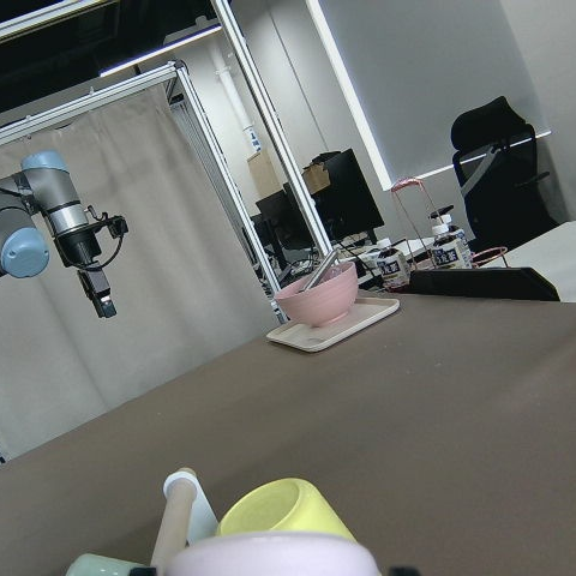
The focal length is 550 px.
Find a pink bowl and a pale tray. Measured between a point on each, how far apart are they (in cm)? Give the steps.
Pink bowl: at (325, 303), depth ≈ 118.4 cm
Pale tray: at (310, 339), depth ≈ 115.1 cm
Difference in the image plane ≈ 8.3 cm
Depth difference = 118.4 - 115.1 = 3.3 cm
Total distance = √(difference in the image plane² + depth difference²) = √(8.3² + 3.3²) = 8.9 cm
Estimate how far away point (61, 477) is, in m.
1.007
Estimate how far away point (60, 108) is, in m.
1.947
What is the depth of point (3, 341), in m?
1.856
